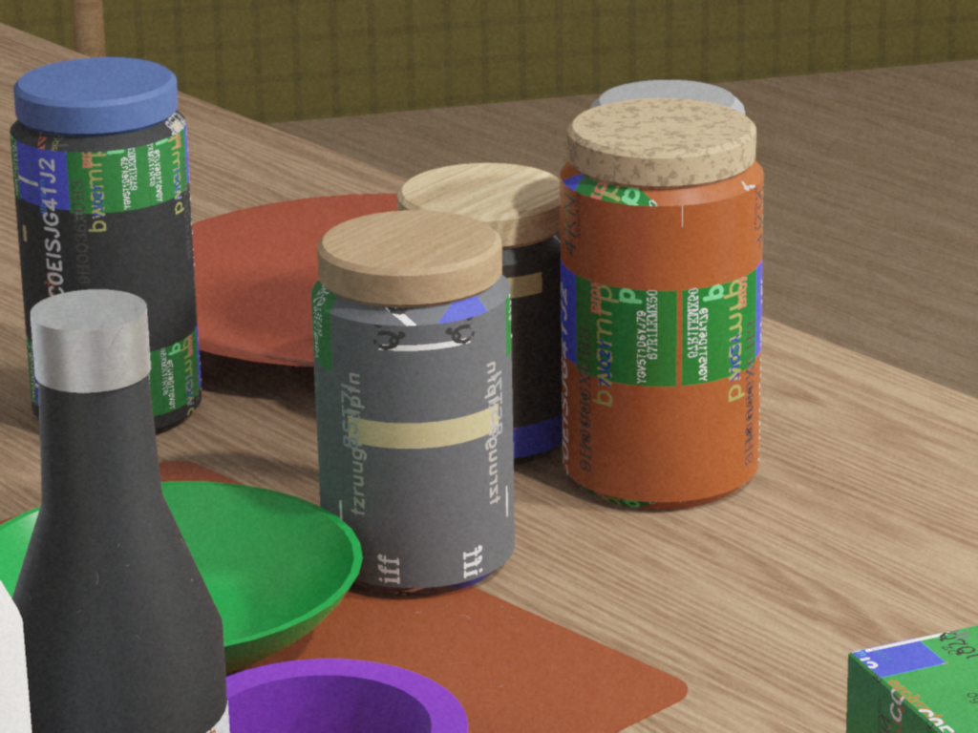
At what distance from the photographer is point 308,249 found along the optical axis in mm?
1505

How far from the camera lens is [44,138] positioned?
126.5cm

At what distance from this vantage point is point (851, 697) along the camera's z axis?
0.913 meters

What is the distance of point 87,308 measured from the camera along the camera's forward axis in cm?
80.7

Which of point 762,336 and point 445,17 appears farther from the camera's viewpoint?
point 445,17

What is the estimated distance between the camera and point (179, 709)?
2.705 feet

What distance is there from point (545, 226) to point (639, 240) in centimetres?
6.8

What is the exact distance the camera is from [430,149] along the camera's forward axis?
425.1 centimetres

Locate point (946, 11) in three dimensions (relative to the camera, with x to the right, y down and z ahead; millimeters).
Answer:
(668, -519, 4560)

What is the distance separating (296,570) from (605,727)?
0.499ft

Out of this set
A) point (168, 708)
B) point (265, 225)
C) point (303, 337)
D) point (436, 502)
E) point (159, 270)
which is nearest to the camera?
point (168, 708)

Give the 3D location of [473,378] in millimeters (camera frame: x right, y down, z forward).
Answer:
(-6, 4, 1138)

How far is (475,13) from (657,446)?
321.1 centimetres

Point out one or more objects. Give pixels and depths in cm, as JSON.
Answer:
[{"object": "bottle", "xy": [110, 542], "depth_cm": 81.2}]

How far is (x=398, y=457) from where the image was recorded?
1142mm

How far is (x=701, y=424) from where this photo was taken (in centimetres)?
122.0

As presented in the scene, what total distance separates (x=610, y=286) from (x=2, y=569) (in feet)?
0.838

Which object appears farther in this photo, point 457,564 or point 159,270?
point 159,270
